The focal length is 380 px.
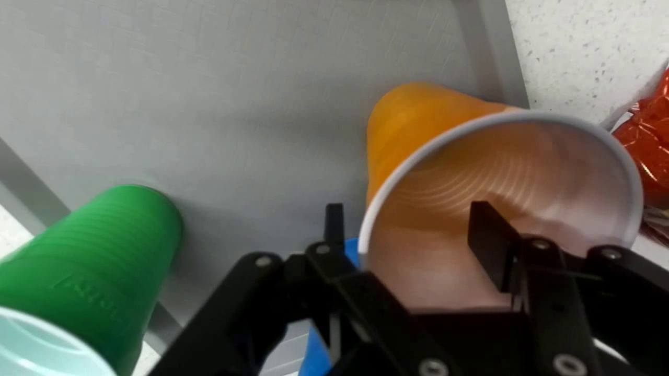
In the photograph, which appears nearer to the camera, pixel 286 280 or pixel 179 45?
pixel 286 280

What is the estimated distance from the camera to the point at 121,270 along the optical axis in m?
0.18

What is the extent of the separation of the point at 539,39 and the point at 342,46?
0.11m

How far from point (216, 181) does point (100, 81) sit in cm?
8.4

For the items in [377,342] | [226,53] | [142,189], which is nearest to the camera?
[377,342]

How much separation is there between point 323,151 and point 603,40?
6.71 inches

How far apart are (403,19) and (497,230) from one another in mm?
126

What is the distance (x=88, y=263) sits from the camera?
0.545ft

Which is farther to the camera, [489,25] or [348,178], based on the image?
[348,178]

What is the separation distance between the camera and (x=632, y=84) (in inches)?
8.91

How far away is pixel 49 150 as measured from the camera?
0.754ft

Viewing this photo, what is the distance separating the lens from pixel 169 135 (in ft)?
0.75

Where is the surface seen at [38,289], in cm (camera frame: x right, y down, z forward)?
(-11.3, 4.0, 14.4)

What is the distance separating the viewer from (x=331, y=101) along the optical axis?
0.22m

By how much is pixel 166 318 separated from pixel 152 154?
0.14m

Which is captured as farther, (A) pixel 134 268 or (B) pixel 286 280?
(A) pixel 134 268

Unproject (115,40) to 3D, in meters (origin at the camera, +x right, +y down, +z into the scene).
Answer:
(-0.118, -0.076, 0.202)

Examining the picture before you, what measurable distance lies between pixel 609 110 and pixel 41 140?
34.3 centimetres

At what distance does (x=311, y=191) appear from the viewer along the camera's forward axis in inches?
9.84

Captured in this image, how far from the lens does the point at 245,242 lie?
0.876ft

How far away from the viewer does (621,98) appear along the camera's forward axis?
23.0 cm

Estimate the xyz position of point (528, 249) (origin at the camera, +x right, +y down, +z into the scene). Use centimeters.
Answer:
(5.7, 2.0, 11.5)

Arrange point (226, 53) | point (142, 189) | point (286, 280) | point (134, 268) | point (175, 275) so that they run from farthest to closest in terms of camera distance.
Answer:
1. point (175, 275)
2. point (142, 189)
3. point (226, 53)
4. point (134, 268)
5. point (286, 280)
